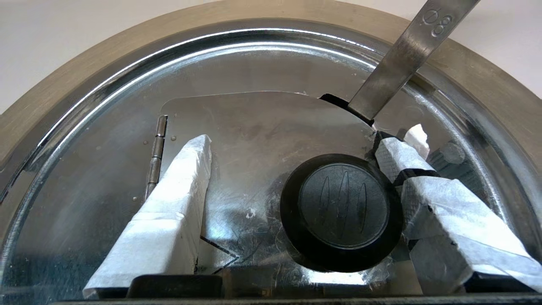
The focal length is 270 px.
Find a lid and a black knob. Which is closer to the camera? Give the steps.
Lid: at (254, 118), depth ≈ 12.9 cm
Black knob: at (343, 212), depth ≈ 9.0 cm
Comparison: 9.0 < 12.9
Closer: black knob
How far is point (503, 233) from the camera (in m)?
0.068
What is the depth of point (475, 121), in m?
0.135
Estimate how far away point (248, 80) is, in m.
0.144
